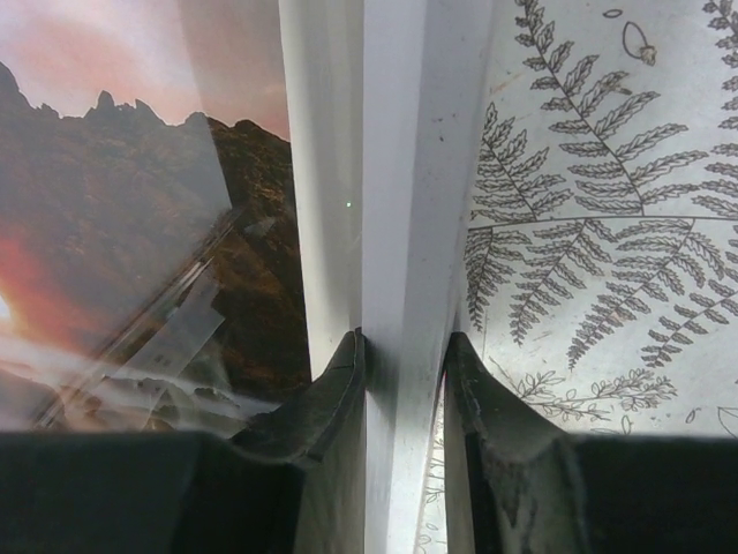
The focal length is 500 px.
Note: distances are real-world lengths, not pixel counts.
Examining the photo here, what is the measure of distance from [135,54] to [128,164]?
0.032 metres

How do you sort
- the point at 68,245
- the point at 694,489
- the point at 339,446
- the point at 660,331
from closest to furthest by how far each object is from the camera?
the point at 694,489 < the point at 339,446 < the point at 660,331 < the point at 68,245

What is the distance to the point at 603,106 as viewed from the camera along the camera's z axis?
0.336ft

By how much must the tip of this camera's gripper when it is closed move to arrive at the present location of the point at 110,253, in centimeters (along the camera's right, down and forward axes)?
(-9.5, -2.8, 1.9)

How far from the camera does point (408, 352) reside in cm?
14.2

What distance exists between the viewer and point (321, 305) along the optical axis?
156 millimetres

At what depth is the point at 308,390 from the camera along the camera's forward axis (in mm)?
100

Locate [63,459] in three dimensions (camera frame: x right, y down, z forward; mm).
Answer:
(-20, 12, 35)

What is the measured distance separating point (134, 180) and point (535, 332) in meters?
0.123

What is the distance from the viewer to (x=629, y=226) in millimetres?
116

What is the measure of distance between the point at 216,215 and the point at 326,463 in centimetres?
9.6

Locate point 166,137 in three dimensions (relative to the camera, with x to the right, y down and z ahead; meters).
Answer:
(-0.053, -0.036, 0.136)

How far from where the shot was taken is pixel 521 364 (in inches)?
5.95

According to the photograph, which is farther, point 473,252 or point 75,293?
point 75,293

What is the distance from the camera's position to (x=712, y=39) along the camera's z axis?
0.090 metres

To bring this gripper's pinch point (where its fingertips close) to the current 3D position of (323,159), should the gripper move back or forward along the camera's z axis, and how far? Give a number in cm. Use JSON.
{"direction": "back", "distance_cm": 2.2}

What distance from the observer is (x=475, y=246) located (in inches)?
5.17

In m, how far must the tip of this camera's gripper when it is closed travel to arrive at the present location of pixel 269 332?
0.050

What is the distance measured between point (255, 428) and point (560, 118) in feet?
0.289

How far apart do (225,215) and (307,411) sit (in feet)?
0.250

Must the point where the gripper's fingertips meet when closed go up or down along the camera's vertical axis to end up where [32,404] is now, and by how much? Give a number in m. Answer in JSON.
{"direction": "down", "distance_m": 0.040}

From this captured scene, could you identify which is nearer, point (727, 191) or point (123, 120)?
point (727, 191)

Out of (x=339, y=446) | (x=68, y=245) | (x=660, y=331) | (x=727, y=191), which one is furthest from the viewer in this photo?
(x=68, y=245)

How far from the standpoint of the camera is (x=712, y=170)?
4.06 inches

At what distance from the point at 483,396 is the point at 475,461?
2.3 centimetres

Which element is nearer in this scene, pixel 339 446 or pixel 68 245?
pixel 339 446

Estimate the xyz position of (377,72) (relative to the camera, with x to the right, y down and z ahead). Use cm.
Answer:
(0.2, -4.4, 10.8)
